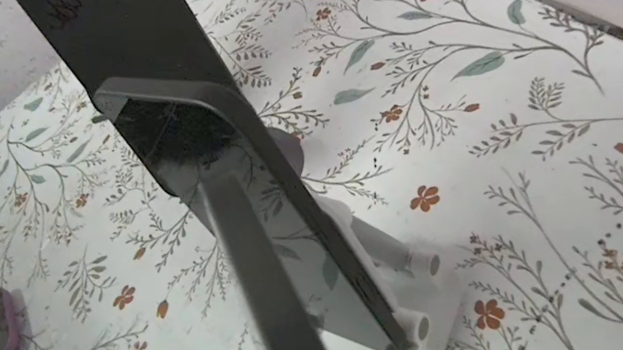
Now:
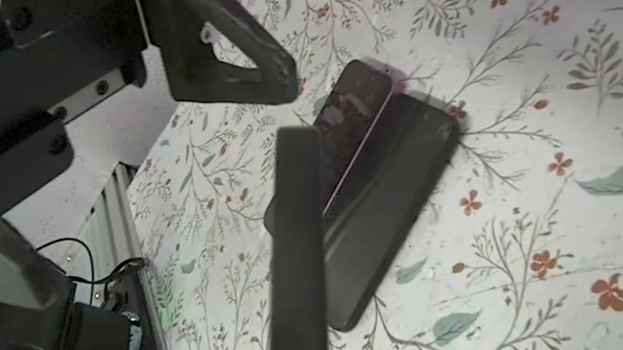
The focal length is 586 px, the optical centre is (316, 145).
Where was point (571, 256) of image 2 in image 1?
out of view
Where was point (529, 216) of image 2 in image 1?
out of view
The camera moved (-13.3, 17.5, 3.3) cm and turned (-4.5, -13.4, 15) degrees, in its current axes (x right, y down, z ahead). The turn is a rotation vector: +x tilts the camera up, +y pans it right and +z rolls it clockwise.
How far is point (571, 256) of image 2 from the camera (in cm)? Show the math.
In image 1: out of view, so can't triangulate
Depth by eye ≈ 28.0 cm
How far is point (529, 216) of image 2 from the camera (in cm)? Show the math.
In image 1: out of view, so can't triangulate
Depth by eye ≈ 30.6 cm
